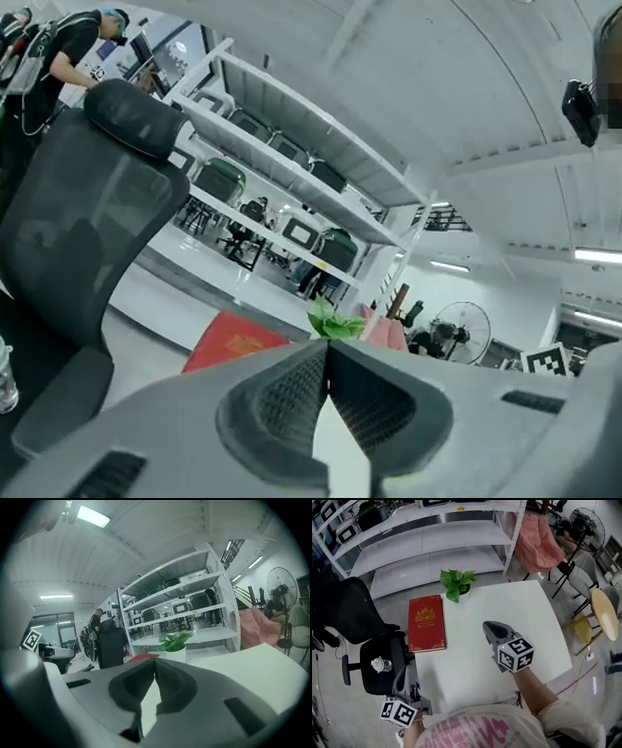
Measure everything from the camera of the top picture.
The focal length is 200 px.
Comparing the spot at pixel (156, 134) and the spot at pixel (193, 113), the smaller distance from the camera belongs to the spot at pixel (156, 134).
The spot at pixel (484, 107) sits 109.2 centimeters from the camera.
Going straight from the spot at pixel (321, 231) to the spot at pixel (484, 107) covers 181.0 centimeters.
From the viewpoint, the spot at pixel (329, 172) is farther than the spot at pixel (330, 315) by approximately 80.8 centimeters.
